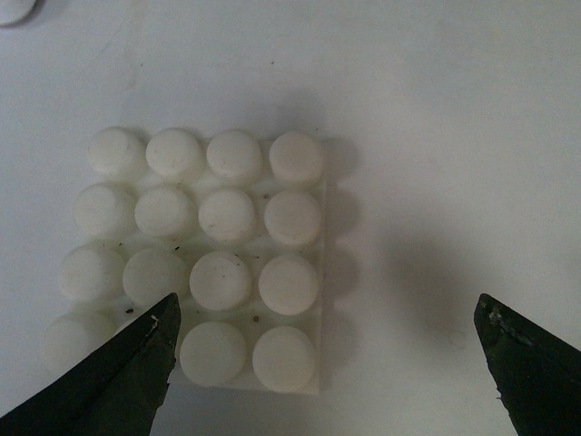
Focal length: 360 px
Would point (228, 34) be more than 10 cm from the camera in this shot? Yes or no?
Yes
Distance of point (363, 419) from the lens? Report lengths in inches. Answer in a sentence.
The range from the camera to point (363, 419) is 6.1 in.
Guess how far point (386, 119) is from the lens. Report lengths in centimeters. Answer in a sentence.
Point (386, 119) appears at a camera distance of 20.1 cm.
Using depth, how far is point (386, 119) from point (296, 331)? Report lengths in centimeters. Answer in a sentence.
The distance of point (386, 119) from point (296, 331) is about 12.7 cm.
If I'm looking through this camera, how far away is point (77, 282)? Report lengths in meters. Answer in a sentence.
Relative to the camera, point (77, 282) sits at a depth of 0.160 m.
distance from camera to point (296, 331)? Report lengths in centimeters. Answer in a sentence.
The camera sees point (296, 331) at a depth of 14.6 cm.
